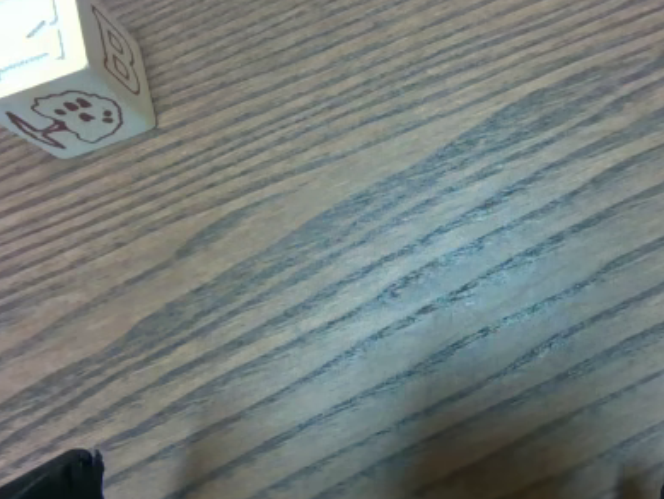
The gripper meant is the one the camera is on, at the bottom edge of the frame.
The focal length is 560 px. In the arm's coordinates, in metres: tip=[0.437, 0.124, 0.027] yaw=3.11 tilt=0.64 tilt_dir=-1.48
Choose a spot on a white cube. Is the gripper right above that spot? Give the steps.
White cube: at (50, 58)
Going straight down, the gripper lands at: (411, 459)
Error right in the picture ≈ -0.082 m
Error up in the picture ≈ 0.089 m
Picture right, in the arm's axes = (cos(yaw), sin(yaw)) = (cos(3.11), sin(3.11)) = (-1.000, 0.032)
Picture up, in the arm's axes = (-sin(yaw), cos(yaw)) = (-0.032, -1.000)
Move = error right × picture right + error up × picture up = -0.082 × (-1.000, 0.032) + 0.089 × (-0.032, -1.000) = (0.079, -0.092) m
Goal = tip + move = (0.437, 0.124) + (0.079, -0.092) = (0.516, 0.032) m
Distance to move = √(0.079² + (-0.092)²) = 0.121 m
Lined up (within 0.02 m)? 0.121 ≥ 0.02, so no
